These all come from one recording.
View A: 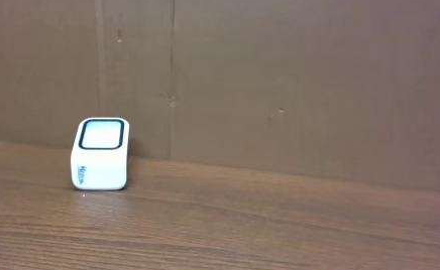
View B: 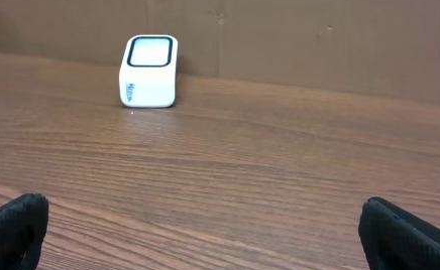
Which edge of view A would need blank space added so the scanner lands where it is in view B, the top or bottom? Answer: bottom
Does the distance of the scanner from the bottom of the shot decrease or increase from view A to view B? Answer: increase
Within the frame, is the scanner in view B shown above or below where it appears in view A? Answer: above
